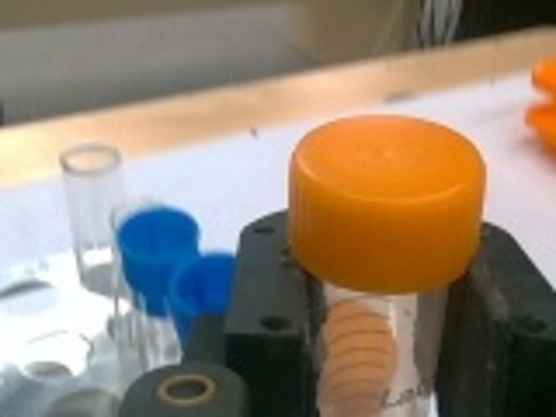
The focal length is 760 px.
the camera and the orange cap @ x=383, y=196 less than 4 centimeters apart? No.
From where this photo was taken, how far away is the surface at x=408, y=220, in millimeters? 88 millimeters.
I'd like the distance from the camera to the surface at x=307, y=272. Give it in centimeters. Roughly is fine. 9 centimeters.
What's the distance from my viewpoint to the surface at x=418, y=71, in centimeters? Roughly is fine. 61 centimeters.
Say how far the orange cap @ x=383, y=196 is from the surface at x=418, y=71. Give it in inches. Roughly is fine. 21 inches.
